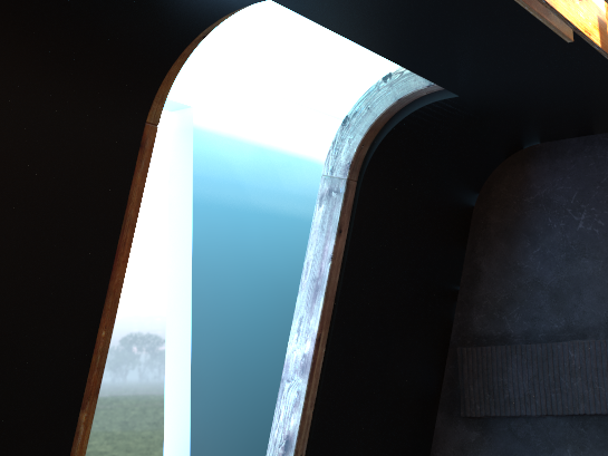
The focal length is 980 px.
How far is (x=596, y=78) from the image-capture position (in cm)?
499

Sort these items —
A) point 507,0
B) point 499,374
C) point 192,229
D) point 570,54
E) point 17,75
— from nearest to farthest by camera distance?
point 17,75 < point 507,0 < point 570,54 < point 192,229 < point 499,374

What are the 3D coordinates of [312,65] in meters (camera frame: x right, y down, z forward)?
(0.06, -1.07, 6.36)

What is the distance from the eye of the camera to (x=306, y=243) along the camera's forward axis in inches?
285

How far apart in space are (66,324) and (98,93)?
2.99 ft

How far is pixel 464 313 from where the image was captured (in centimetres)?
679

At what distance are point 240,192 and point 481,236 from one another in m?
1.69

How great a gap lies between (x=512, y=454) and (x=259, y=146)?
2640mm

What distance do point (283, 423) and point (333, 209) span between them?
1188 mm

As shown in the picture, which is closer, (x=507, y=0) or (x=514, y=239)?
(x=507, y=0)

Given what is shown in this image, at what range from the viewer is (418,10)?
395 centimetres

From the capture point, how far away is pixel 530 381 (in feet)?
21.2

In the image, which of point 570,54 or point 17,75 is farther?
point 570,54

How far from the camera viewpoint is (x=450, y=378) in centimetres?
681

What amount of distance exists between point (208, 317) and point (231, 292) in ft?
0.94

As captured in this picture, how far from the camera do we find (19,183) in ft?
12.0

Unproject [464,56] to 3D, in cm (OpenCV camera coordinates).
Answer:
(76, -81, 456)

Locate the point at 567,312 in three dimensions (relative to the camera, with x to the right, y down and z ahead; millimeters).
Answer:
(1709, 547, 6386)

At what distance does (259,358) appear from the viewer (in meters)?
6.63

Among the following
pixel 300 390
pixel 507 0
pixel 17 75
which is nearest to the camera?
pixel 17 75

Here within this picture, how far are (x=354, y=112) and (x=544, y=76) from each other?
1.12 m

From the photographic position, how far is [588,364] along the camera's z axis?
626 cm

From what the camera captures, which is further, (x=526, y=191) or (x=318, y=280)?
(x=526, y=191)
